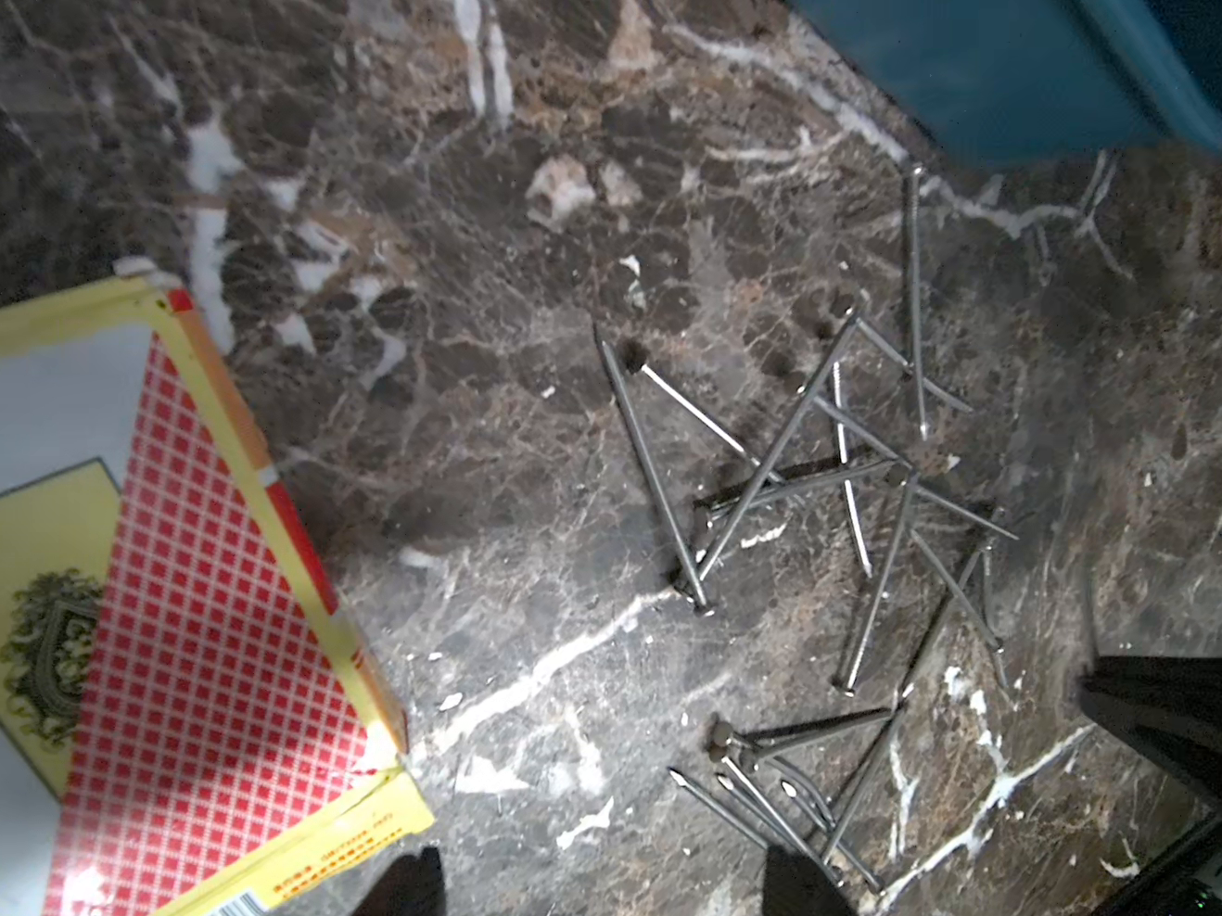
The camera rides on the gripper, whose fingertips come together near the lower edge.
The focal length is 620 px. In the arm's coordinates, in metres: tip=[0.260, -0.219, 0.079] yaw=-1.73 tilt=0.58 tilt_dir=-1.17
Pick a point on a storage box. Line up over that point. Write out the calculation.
Storage box: pixel (1062, 76)
Spot straight below the gripper: (477, 710)
Error right in the picture ~ 0.121 m
Error up in the picture ~ 0.135 m
Picture right, in the arm's axes = (cos(yaw), sin(yaw)) = (cos(-1.73), sin(-1.73)) = (-0.159, -0.987)
Picture up, in the arm's axes = (-sin(yaw), cos(yaw)) = (0.987, -0.159)
Move = error right * picture right + error up * picture up = 0.121 * (-0.159, -0.987) + 0.135 * (0.987, -0.159) = (0.114, -0.141) m
Target = tip + move = (0.260, -0.219) + (0.114, -0.141) = (0.374, -0.360) m
Length of the move = sqrt(0.114**2 + (-0.141)**2) = 0.181 m
Lined up before the move (within 0.02 m)? 0.181 >= 0.02, so no
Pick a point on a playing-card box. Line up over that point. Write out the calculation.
Playing-card box: pixel (50, 614)
Spot straight below the gripper: (477, 710)
Error right in the picture ~ -0.071 m
Error up in the picture ~ 0.038 m
Picture right, in the arm's axes = (cos(yaw), sin(yaw)) = (cos(-1.73), sin(-1.73)) = (-0.159, -0.987)
Picture up, in the arm's axes = (-sin(yaw), cos(yaw)) = (0.987, -0.159)
Move = error right * picture right + error up * picture up = -0.071 * (-0.159, -0.987) + 0.038 * (0.987, -0.159) = (0.049, 0.064) m
Target = tip + move = (0.260, -0.219) + (0.049, 0.064) = (0.309, -0.155) m
Length of the move = sqrt(0.049**2 + 0.064**2) = 0.081 m
Lined up before the move (within 0.02 m)? 0.081 >= 0.02, so no
